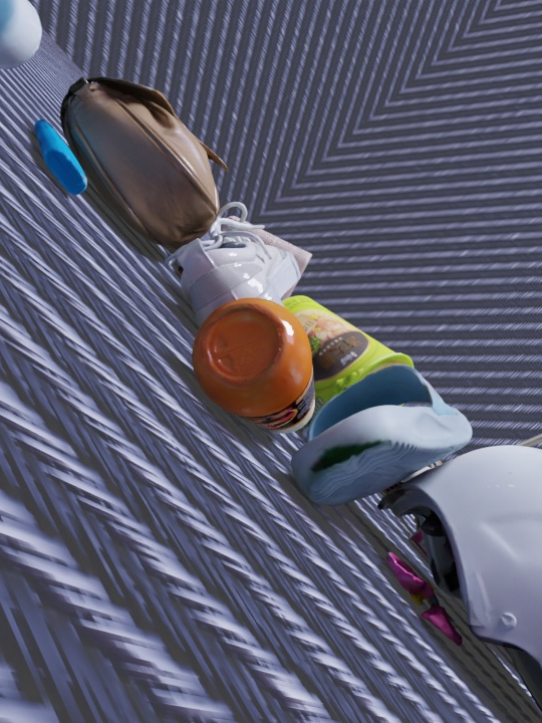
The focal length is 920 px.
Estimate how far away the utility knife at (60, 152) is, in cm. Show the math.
Opposite edges: (35, 122), (82, 193)
Real size across the line of sight ≈ 6.3 cm
Size in the image = √((82 - 35)² + (193 - 122)²) = 85 px
Distance from the camera = focal length · real size / size in the image = 920 · 6.3 / 85 = 68.2 cm
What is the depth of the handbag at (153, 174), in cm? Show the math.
Opposite edges: (74, 82), (207, 230)
Real size across the line of sight ≈ 17.2 cm
Size in the image = √((207 - 74)² + (230 - 82)²) = 199 px
Distance from the camera = focal length · real size / size in the image = 920 · 17.2 / 199 = 79.5 cm
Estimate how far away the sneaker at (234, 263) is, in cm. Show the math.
Opposite edges: (198, 325), (281, 248)
Real size across the line of sight ≈ 9.3 cm
Size in the image = √((281 - 198)² + (325 - 248)²) = 113 px
Distance from the camera = focal length · real size / size in the image = 920 · 9.3 / 113 = 75.7 cm
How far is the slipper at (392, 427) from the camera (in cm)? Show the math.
Opposite edges: (296, 485), (454, 407)
Real size across the line of sight ≈ 12.0 cm
Size in the image = √((454 - 296)² + (485 - 407)²) = 176 px
Distance from the camera = focal length · real size / size in the image = 920 · 12.0 / 176 = 62.7 cm
